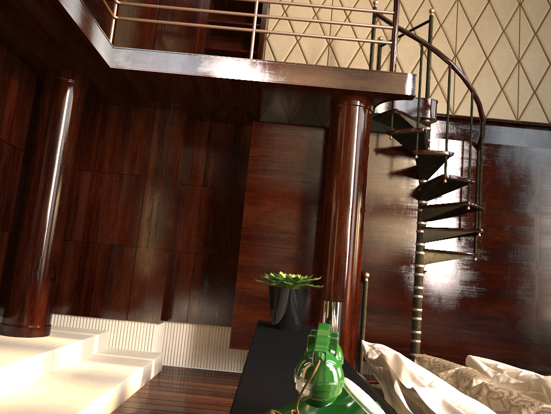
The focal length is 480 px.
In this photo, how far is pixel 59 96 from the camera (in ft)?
11.6

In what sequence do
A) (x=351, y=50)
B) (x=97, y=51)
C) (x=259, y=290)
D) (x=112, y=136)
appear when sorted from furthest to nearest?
(x=351, y=50), (x=112, y=136), (x=259, y=290), (x=97, y=51)

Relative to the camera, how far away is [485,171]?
386cm

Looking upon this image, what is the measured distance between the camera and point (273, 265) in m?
3.74

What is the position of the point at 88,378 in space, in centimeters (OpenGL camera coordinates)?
(-111, -103, -288)

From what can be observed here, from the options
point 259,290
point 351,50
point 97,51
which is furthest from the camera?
point 351,50

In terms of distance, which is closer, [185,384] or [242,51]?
[185,384]

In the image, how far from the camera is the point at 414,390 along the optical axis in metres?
1.03

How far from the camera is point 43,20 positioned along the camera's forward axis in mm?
2847

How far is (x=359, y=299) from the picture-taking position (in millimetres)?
3706

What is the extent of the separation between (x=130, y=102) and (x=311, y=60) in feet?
5.63

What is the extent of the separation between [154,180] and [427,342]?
2.57 meters

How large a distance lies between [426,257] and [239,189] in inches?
68.0

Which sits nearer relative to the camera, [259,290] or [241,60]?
[241,60]

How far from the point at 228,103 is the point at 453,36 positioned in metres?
2.33

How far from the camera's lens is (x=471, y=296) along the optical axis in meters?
3.72

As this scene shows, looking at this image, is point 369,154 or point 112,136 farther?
point 112,136

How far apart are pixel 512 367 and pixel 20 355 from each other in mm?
2491

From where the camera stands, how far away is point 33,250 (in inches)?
132

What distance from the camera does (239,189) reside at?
4.39m

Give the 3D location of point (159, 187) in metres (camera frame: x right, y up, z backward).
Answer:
(-1.00, 0.17, -4.14)

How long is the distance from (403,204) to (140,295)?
2275mm

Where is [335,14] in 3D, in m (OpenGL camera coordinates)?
(0.58, 1.85, -4.64)
